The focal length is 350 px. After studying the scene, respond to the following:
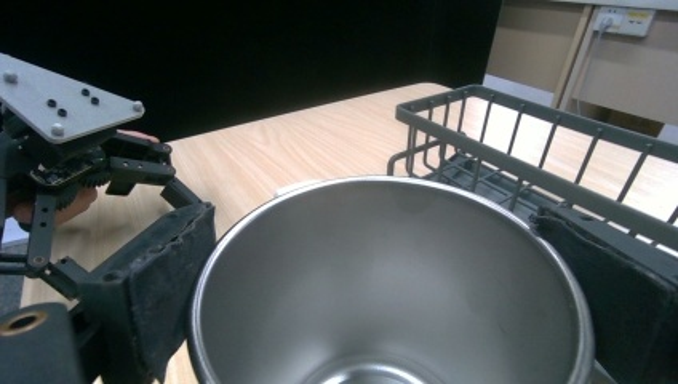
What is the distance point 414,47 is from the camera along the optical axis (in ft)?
4.407

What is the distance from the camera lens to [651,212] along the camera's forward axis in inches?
12.28

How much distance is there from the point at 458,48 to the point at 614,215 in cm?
144.5

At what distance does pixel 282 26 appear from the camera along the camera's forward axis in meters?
0.955

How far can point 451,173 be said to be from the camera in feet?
0.958

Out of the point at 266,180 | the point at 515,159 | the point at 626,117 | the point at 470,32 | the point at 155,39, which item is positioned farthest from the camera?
the point at 626,117

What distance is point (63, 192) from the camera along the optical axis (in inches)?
9.17

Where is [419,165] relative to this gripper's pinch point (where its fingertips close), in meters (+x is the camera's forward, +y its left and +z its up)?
(0.260, -0.078, 0.035)

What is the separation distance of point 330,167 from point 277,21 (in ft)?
2.372

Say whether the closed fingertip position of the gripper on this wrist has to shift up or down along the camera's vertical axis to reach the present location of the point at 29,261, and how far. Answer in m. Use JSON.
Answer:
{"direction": "down", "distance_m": 0.034}

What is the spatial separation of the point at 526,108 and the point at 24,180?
1.145ft

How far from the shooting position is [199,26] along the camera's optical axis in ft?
2.714

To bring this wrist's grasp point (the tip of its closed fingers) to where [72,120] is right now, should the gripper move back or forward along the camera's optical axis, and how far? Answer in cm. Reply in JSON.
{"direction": "forward", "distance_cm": 8.7}

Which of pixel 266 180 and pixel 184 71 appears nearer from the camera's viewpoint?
pixel 266 180

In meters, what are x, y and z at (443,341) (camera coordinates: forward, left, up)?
(0.100, -0.031, -0.043)

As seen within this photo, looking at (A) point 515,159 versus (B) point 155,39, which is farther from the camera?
(B) point 155,39

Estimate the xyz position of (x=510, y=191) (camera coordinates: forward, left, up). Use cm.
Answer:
(27.2, -13.5, 0.0)

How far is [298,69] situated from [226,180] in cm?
77.1

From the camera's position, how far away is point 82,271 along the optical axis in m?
0.215

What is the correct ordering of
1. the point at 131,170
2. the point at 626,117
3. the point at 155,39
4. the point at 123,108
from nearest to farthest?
the point at 123,108 < the point at 131,170 < the point at 155,39 < the point at 626,117

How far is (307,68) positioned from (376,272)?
3.436ft

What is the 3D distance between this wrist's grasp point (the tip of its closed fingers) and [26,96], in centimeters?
20.3

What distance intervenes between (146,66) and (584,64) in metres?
1.606

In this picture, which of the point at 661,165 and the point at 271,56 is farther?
the point at 271,56

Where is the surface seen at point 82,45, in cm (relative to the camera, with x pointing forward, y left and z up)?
(71.1, 52.8, 30.1)

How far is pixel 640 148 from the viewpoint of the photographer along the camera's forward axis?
20.8 centimetres

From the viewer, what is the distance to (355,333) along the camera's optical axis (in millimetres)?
112
